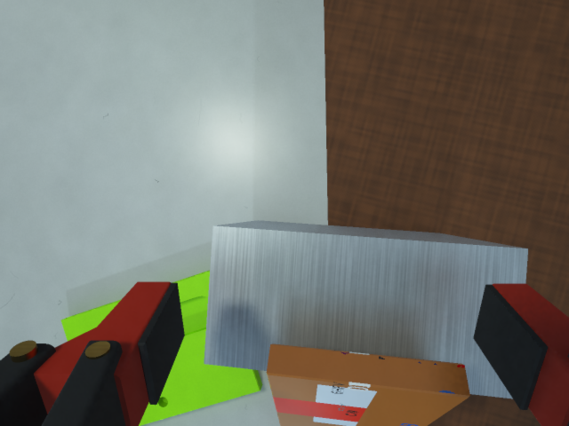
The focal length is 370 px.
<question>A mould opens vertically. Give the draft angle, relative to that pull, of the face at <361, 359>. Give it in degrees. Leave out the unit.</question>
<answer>51</answer>
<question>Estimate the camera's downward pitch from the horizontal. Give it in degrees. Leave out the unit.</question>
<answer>84</answer>
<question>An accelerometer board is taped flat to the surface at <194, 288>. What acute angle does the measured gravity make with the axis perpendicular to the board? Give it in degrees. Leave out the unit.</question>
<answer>0</answer>
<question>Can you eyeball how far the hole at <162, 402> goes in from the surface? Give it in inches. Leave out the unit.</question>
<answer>0.2</answer>
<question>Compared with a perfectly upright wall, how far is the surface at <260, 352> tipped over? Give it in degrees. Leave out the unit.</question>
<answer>90</answer>
